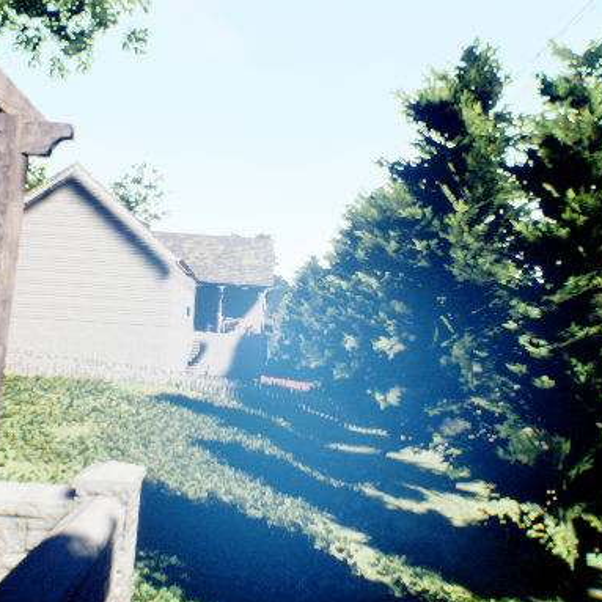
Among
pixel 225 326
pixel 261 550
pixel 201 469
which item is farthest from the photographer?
pixel 225 326

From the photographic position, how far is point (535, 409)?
911cm

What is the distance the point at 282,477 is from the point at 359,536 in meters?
2.74

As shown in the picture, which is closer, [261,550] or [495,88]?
[261,550]

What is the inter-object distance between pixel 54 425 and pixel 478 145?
41.8ft

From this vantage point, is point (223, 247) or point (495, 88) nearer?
point (495, 88)

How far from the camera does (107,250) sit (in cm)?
2440

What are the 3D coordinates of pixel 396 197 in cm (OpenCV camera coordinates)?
(358, -395, 1925)

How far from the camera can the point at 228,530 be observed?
7745mm

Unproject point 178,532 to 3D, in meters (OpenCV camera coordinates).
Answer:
(-1.81, 3.36, 7.31)

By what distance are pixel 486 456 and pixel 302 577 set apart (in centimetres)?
396

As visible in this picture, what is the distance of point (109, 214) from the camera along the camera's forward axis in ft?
80.6

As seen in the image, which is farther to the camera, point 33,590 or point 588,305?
point 588,305

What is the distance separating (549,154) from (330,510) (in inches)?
307

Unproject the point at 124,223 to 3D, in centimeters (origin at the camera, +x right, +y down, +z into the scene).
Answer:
(-888, -388, 2461)

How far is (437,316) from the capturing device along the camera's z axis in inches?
550

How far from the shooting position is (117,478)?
3721 millimetres

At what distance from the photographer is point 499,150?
44.5 feet

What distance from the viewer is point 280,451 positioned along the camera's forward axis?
1422 centimetres

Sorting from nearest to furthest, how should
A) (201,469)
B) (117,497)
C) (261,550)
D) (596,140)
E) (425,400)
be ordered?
(117,497) < (261,550) < (596,140) < (201,469) < (425,400)

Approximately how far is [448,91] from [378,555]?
1228cm

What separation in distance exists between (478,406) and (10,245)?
13.2 meters

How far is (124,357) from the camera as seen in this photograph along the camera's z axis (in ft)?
79.1
